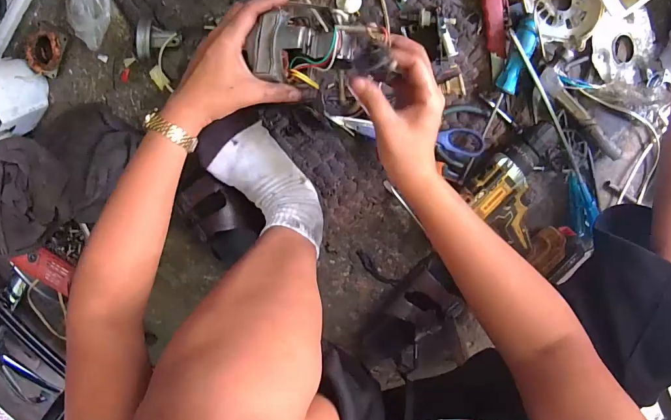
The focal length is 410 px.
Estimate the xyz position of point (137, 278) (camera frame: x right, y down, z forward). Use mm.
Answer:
(-171, 63, 318)

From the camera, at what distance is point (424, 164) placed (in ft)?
1.161

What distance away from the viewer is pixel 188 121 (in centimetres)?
36.2

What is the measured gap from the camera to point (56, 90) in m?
0.537

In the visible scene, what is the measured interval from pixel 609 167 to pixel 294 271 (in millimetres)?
531

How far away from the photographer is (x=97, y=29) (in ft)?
1.532

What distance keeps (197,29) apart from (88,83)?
0.719 ft

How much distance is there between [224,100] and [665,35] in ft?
2.155

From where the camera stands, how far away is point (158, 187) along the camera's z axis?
1.111 feet

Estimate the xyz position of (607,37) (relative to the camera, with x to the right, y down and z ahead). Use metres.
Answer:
(0.390, -0.232, 0.438)

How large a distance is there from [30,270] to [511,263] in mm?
726

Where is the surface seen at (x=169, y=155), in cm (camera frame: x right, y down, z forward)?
(-15.2, -4.8, 34.7)

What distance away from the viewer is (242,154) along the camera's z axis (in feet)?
1.554

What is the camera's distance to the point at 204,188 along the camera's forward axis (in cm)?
53.5

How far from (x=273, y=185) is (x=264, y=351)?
0.276m

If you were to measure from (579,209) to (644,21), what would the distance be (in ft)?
1.042

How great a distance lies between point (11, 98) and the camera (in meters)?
0.429

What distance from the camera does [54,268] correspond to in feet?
1.801
